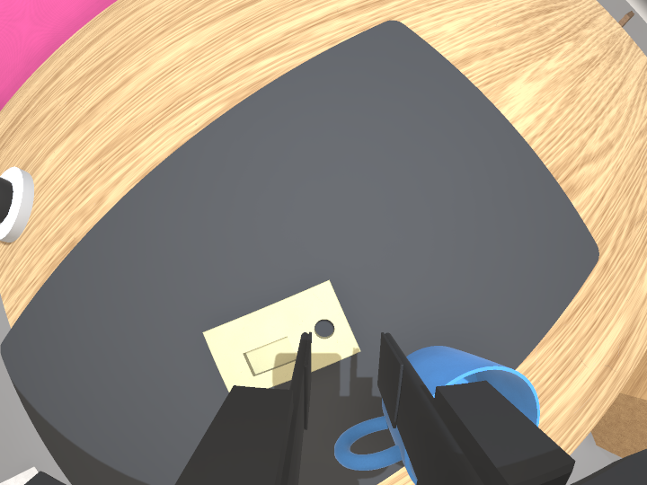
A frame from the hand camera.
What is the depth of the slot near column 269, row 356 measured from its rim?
7mm.
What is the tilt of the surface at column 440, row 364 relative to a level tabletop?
89 degrees.
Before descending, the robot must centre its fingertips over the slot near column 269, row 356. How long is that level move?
51mm.
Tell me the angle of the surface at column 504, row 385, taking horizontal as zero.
89 degrees.
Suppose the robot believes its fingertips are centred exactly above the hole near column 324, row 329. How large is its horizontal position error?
10mm.
